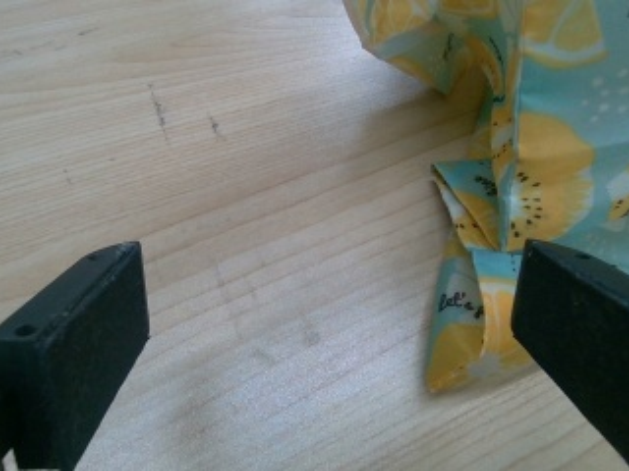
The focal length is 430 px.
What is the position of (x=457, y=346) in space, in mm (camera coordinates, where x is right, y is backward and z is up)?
(40, -124, -32)

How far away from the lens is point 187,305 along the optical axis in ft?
0.462

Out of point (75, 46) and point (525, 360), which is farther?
point (75, 46)

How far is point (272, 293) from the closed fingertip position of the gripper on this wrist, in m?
0.037

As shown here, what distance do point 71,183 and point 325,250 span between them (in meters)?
0.105

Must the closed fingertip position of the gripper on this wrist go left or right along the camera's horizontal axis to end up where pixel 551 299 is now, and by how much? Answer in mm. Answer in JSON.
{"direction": "right", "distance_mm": 44}

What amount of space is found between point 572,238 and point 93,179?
0.176 m

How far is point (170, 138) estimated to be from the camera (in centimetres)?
17.9

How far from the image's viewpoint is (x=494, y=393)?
13.2cm

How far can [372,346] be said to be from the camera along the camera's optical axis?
0.138 meters

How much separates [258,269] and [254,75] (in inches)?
4.09

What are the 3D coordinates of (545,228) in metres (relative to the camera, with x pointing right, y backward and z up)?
(0.072, -0.140, 0.002)

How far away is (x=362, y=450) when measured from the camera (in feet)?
0.399

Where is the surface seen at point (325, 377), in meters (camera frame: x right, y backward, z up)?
(0.003, -0.131, -0.044)

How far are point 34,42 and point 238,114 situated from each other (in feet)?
0.398

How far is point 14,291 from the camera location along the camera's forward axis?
13.9 centimetres

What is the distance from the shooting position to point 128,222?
15.6cm

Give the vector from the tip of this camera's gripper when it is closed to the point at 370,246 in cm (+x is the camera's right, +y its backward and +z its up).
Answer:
(1.9, -4.3, 0.4)

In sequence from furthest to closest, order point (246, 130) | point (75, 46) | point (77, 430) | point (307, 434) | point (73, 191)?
point (75, 46) > point (246, 130) > point (73, 191) > point (307, 434) > point (77, 430)

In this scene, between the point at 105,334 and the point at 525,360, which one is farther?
the point at 525,360

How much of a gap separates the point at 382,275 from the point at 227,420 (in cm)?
6.9

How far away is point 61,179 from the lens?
0.165 meters

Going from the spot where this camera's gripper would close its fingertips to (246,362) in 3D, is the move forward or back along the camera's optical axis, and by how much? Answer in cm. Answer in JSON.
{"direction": "forward", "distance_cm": 1.9}

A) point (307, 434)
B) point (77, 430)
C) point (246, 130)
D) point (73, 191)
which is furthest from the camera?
point (246, 130)

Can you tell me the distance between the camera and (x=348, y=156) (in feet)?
0.587

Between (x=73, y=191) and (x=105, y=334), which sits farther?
(x=73, y=191)

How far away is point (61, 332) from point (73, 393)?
0.011 meters
